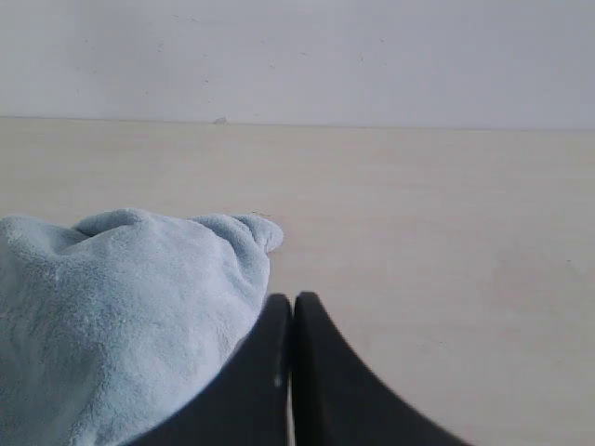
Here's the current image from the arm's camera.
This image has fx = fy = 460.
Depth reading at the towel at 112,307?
256 mm
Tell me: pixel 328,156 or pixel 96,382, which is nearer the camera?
pixel 96,382
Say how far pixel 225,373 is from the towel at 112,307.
200 mm
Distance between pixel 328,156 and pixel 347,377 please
509 mm
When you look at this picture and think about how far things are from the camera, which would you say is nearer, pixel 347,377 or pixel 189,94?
pixel 347,377
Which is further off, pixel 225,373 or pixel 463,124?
pixel 463,124
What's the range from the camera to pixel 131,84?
653 mm
